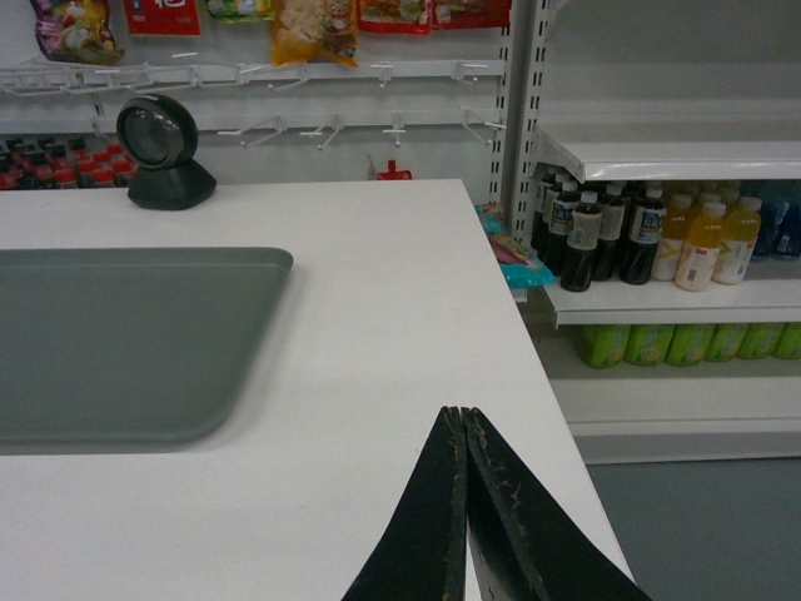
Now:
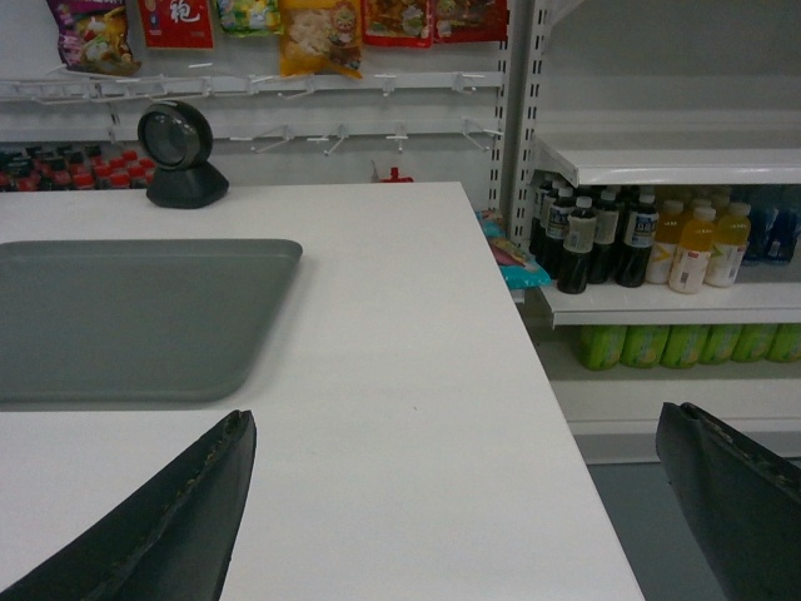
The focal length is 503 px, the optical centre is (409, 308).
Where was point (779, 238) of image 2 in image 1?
[788, 232]
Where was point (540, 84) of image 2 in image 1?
[543, 72]
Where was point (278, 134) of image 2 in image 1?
[270, 126]
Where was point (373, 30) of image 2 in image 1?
[369, 16]
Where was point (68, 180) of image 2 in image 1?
[50, 176]
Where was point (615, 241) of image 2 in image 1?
[620, 236]
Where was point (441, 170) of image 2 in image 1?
[440, 163]
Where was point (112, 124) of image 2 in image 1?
[96, 115]
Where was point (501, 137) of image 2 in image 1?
[502, 128]
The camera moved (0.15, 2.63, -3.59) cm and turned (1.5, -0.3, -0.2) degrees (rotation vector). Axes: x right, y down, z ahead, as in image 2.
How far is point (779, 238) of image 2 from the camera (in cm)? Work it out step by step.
In image 1: (788, 232)
Lens distortion: small
Corrected for the turn = (788, 232) rotated by (-1.5, 0.3, 0.2) degrees = (791, 246)
Shift in x = 791 − 779 = 12 px
Pixels from centre = 791 − 409 = 382 px
Depth = (focal length × move right − pixels from centre × move ahead) / shift = (503 × 0.15 − 382 × (-3.59)) / 12 = (75.45 − (-1371.38)) / 12 = 1446.83 / 12 = 120.6 cm
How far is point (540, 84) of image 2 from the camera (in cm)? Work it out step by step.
In image 1: (543, 72)
Lens distortion: small
Corrected for the turn = (543, 72) rotated by (-1.5, 0.3, 0.2) degrees = (545, 88)
Shift in x = 545 − 540 = 5 px, too small to triangulate
Estimated depth ≈ 114.2 cm
